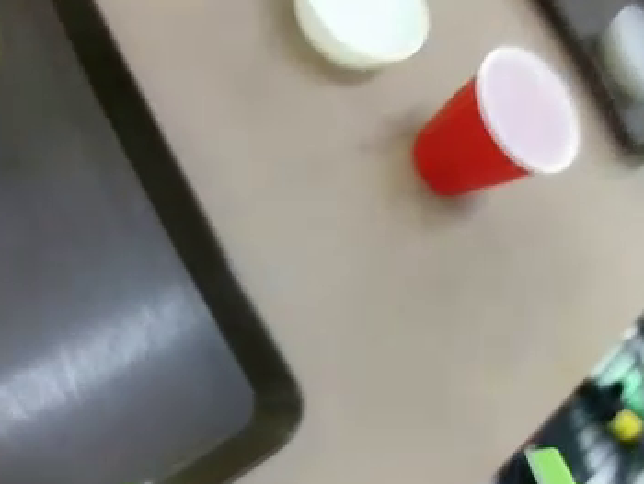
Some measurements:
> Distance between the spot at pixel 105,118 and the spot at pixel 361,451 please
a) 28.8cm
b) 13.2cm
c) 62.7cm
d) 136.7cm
a
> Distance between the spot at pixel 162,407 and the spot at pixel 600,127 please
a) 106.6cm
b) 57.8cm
b
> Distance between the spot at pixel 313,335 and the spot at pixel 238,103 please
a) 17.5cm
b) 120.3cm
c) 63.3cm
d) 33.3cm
a
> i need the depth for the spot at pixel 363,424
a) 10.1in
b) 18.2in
b
